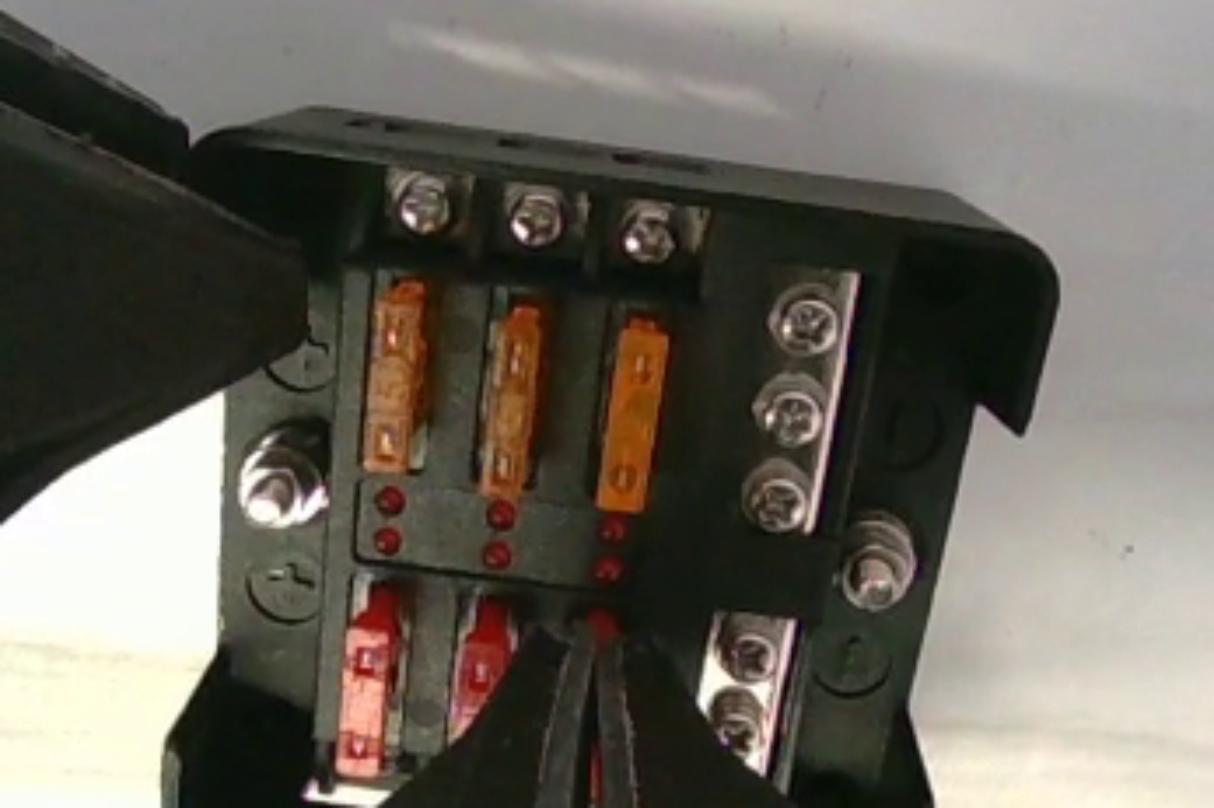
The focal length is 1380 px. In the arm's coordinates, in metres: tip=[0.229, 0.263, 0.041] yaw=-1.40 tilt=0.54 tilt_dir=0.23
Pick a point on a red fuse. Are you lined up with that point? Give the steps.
Red fuse: at (379, 631)
Going straight down, the gripper lands at: (585, 550)
Offset right in the image ≈ -0.020 m
Offset up in the image ≈ 0.002 m
Image right, in the arm's axes = (cos(yaw), sin(yaw)) = (cos(-1.40), sin(-1.40)) = (0.170, -0.985)
Image up, in the arm's axes = (-sin(yaw), cos(yaw)) = (0.985, 0.170)
Move = offset right * image right + offset up * image up = -0.020 * (0.170, -0.985) + 0.002 * (0.985, 0.170) = (-0.001, 0.020) m
Target = tip + move = (0.229, 0.263) + (-0.001, 0.020) = (0.228, 0.283) m
Length of the move = sqrt((-0.001)^2 + 0.020^2) = 0.02002 m
Lined up (within 0.02 m)? 0.02002 >= 0.02, so no
